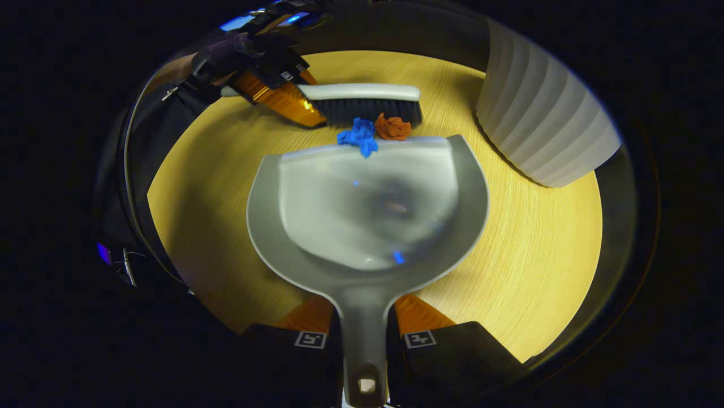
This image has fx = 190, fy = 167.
Question: What's the 3D distance the surface at (358, 126) to the surface at (470, 117)? Measure in m. A rough figure will do. Format: JSON
Answer: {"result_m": 0.16}

Question: The surface at (237, 264) — depth? Measure in m. A rough figure will do. Format: JSON
Answer: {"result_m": 0.16}

Question: Along the viewing direction, how far away is the surface at (470, 117)? Measure in m. A rough figure will do. Format: JSON
Answer: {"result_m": 0.18}

Question: Estimate the true distance between the surface at (296, 227) and the surface at (351, 73). Measure in m. A rough figure will do. Format: JSON
Answer: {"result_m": 0.32}

Question: Of the surface at (358, 126) and the surface at (210, 180), which has the smaller depth? Format: JSON
Answer: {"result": "surface at (358, 126)"}

